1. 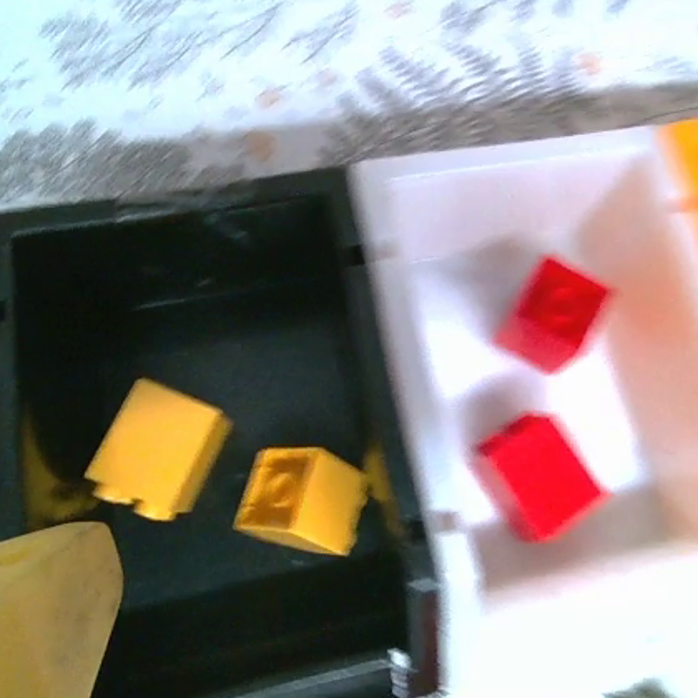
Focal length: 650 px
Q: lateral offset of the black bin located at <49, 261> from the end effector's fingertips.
12.8 centimetres left, approximately.
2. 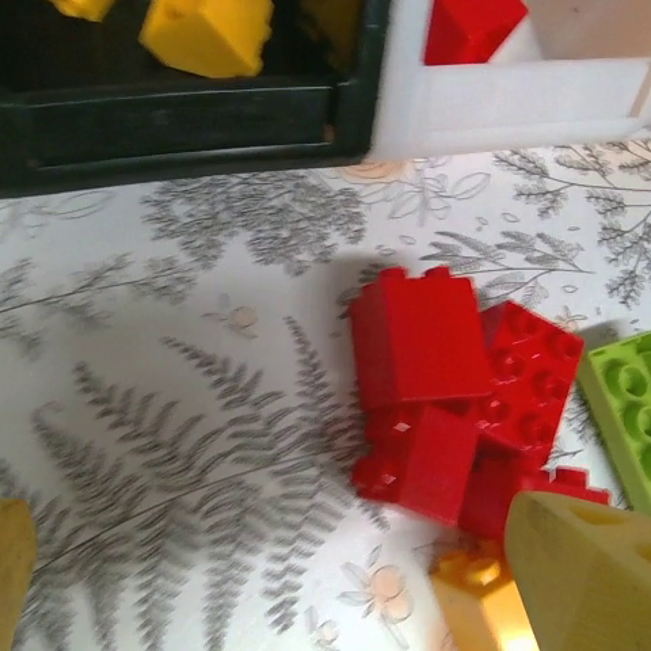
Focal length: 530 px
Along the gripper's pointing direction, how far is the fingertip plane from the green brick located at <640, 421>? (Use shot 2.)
Around 8.9 centimetres to go.
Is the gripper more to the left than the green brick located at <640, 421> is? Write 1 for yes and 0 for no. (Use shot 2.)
1
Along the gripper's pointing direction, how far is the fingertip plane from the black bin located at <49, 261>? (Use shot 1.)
13.4 centimetres ahead.
